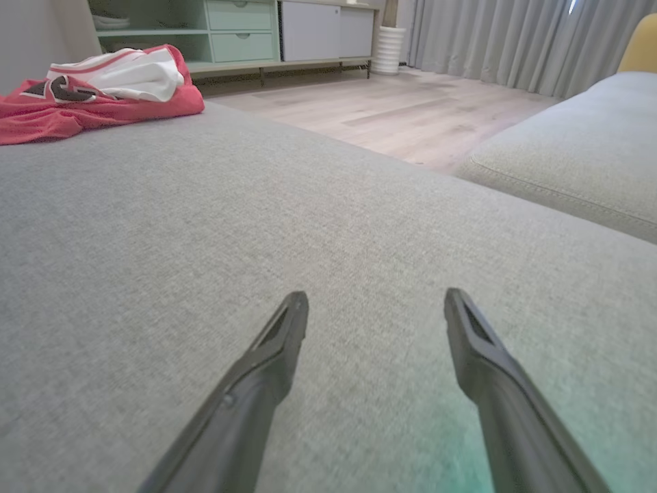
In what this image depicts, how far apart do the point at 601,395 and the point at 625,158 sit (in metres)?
0.446

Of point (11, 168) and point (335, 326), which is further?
point (11, 168)

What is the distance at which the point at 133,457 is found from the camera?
9.5 cm

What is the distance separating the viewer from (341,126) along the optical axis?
1.756 metres

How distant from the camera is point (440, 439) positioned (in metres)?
0.092

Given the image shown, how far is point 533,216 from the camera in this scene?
0.738 ft

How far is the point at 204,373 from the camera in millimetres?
115

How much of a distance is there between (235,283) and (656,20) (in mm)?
2836

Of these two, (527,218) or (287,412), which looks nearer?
(287,412)

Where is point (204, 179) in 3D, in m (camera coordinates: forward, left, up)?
(0.243, 0.082, 0.045)

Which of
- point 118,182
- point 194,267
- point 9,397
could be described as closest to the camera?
point 9,397

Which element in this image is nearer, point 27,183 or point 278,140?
point 27,183

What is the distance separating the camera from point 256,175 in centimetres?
25.0

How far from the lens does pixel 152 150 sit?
0.291 meters

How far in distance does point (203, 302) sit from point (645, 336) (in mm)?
186

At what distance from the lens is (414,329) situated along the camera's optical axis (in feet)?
0.415

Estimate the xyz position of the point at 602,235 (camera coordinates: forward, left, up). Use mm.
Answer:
(210, -189, 8)

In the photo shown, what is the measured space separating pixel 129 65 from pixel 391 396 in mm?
404

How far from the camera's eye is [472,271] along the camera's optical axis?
156 millimetres

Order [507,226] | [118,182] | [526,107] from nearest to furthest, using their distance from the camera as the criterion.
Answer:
[507,226] → [118,182] → [526,107]

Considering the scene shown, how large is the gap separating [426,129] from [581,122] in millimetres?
1328

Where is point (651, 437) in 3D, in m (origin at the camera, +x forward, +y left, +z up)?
(0.088, -0.102, -0.060)

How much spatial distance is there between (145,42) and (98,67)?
184.0 cm
